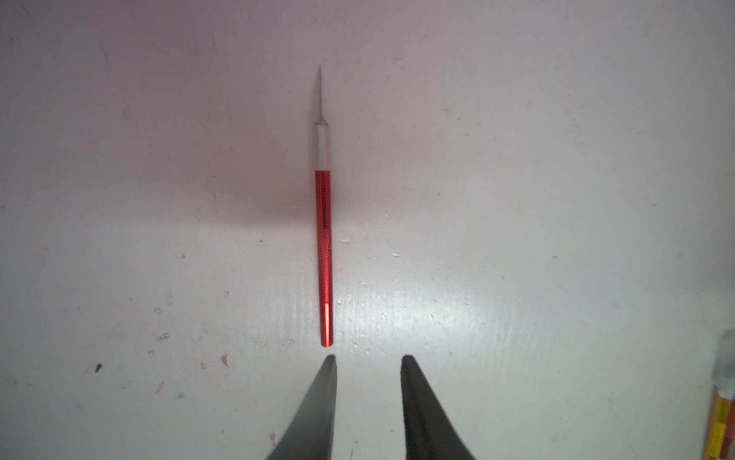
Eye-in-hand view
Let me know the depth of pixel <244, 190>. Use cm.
around 12.7 centimeters

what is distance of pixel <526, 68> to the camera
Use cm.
around 13.0 centimeters

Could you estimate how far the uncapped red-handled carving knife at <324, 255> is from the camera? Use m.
around 0.138 meters

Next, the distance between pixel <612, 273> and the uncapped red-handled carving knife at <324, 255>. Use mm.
around 189 millimeters

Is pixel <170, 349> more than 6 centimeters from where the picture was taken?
yes

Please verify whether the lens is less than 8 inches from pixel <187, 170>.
yes

